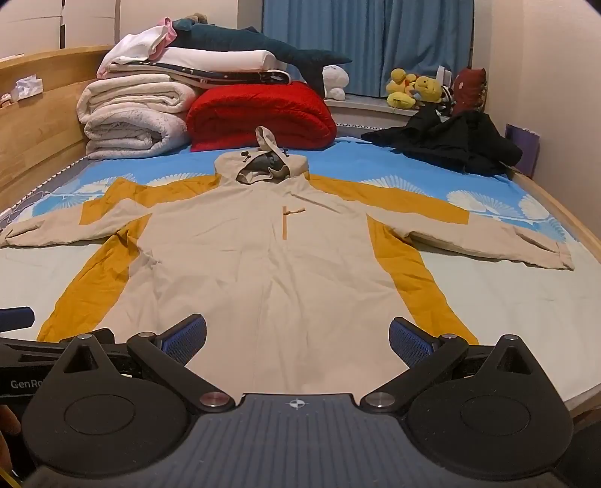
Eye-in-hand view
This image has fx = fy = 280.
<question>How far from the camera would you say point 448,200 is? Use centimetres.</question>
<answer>It's about 72.1 centimetres away.</answer>
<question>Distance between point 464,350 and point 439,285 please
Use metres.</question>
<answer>About 0.403 metres apart.</answer>
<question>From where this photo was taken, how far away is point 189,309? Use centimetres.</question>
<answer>The camera is 33.5 centimetres from point 189,309.</answer>
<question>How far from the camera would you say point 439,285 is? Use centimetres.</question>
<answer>Its depth is about 43.2 centimetres.</answer>
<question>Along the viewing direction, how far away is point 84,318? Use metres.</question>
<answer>It's roughly 0.326 metres from the lens.</answer>
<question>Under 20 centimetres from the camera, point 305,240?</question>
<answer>No</answer>
